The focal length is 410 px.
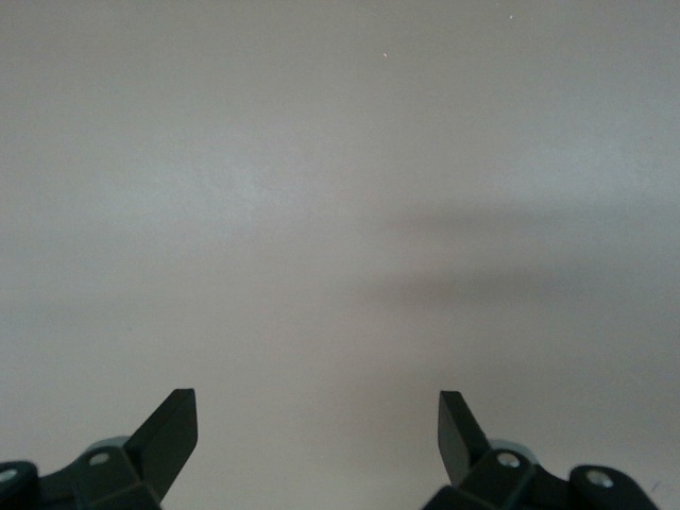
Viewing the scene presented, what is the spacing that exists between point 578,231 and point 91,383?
67.7 centimetres

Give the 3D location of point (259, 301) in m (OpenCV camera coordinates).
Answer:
(-0.110, 0.054, 0.543)

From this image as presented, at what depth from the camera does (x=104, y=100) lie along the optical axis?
511 millimetres

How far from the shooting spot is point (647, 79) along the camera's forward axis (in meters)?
0.477

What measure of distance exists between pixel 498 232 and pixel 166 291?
1.434 ft

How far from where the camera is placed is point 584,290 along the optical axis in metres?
0.520

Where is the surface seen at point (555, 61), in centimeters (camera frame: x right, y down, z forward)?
(24.8, -23.4, 47.9)

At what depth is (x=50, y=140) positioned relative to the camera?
52.2cm

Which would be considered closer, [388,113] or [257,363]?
[388,113]

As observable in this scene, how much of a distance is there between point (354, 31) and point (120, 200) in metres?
0.361

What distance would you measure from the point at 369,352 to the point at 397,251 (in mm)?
141

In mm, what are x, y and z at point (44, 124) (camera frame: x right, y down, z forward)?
(-379, -172, 519)

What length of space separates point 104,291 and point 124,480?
533 mm

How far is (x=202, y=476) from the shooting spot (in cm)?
59.0

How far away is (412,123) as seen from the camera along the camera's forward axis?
1.634 ft

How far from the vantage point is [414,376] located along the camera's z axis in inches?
21.77

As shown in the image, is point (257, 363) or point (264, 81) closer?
point (264, 81)

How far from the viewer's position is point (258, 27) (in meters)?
0.491

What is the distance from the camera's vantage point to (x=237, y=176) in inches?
20.38

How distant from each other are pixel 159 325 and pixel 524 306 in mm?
481
